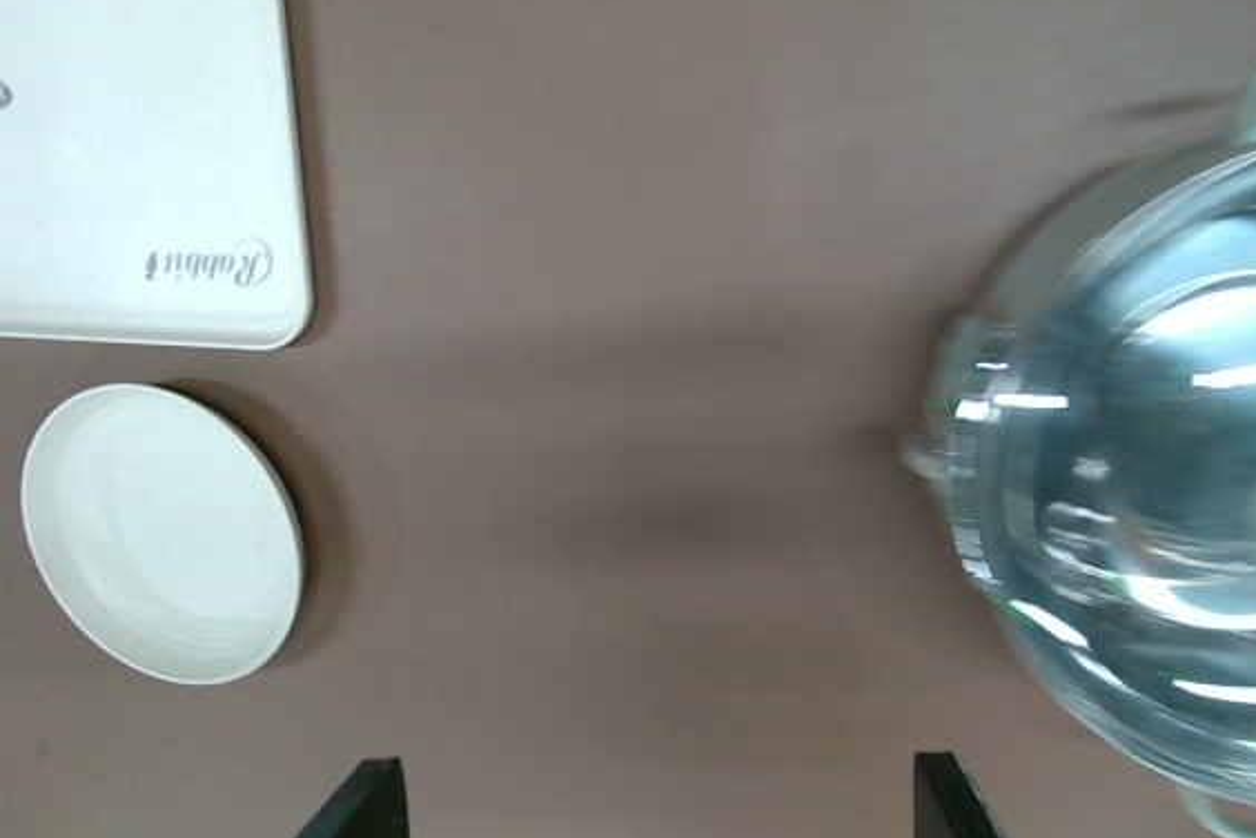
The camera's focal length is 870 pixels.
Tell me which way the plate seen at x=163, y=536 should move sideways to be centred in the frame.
right

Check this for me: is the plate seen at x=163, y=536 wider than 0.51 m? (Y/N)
N

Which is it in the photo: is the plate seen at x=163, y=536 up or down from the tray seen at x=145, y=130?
down

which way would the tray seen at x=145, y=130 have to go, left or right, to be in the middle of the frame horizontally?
right

